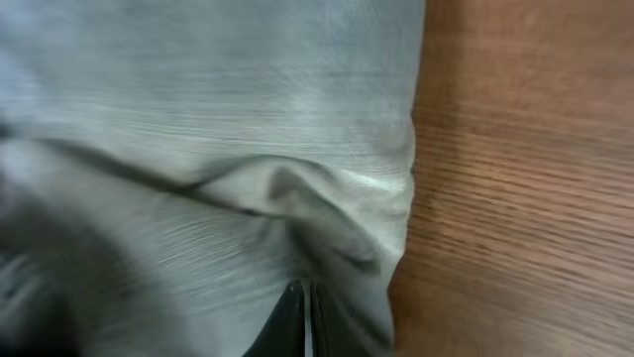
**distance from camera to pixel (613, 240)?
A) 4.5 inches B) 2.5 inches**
A) 4.5 inches

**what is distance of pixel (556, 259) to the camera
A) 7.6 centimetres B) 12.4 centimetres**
B) 12.4 centimetres

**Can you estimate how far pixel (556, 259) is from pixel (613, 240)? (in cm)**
1.9 centimetres

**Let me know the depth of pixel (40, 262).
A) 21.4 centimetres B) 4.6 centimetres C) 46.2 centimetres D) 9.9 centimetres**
A) 21.4 centimetres

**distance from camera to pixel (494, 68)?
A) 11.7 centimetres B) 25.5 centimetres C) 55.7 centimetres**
A) 11.7 centimetres

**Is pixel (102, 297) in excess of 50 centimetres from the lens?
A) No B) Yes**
A) No

